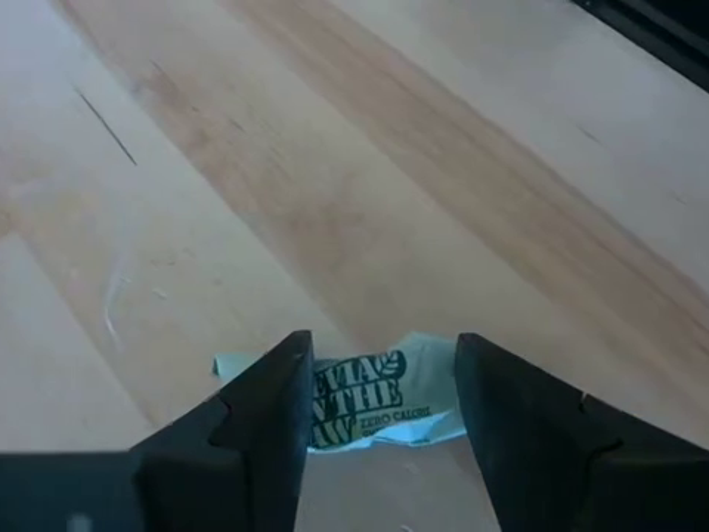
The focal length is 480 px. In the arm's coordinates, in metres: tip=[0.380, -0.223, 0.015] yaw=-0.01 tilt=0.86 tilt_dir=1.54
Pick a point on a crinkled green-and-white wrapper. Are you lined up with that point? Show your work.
Crinkled green-and-white wrapper: pixel (386, 401)
Spot straight below the gripper: (386, 354)
Offset right in the picture ≈ -0.001 m
Offset up in the picture ≈ -0.011 m
Picture right, in the arm's axes = (cos(yaw), sin(yaw)) = (cos(-0.01), sin(-0.01)) = (1.000, -0.010)
Picture up, in the arm's axes = (-sin(yaw), cos(yaw)) = (0.010, 1.000)
Move = offset right * picture right + offset up * picture up = -0.001 * (1.000, -0.010) + (-0.011) * (0.010, 1.000) = (-0.001, -0.011) m
Target = tip + move = (0.380, -0.223) + (-0.001, -0.011) = (0.379, -0.234) m
Length of the move = sqrt((-0.001)^2 + (-0.011)^2) = 0.011 m
Lined up (within 0.02 m)? 0.011 < 0.02, so yes
